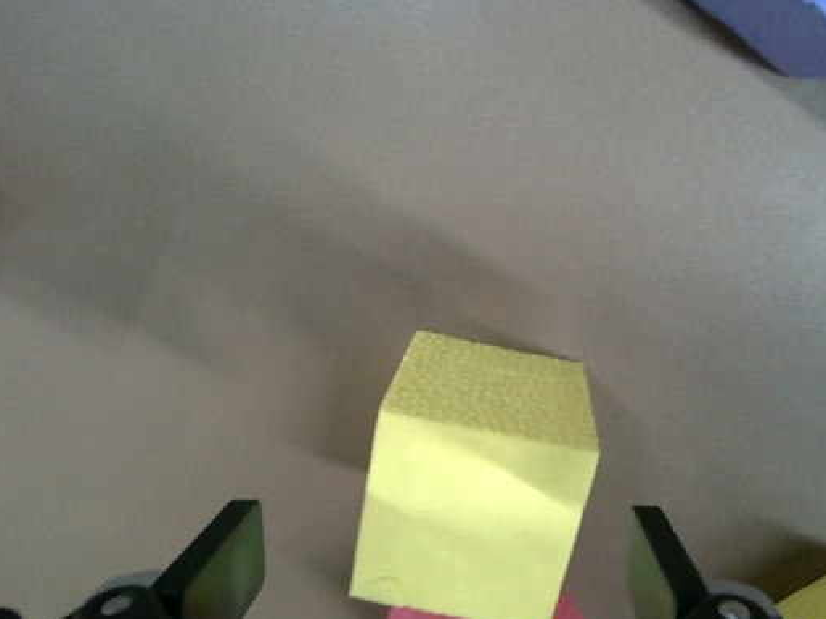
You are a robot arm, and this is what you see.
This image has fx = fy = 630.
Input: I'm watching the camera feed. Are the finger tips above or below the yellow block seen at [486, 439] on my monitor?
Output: Below.
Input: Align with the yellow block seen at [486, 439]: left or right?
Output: Right.
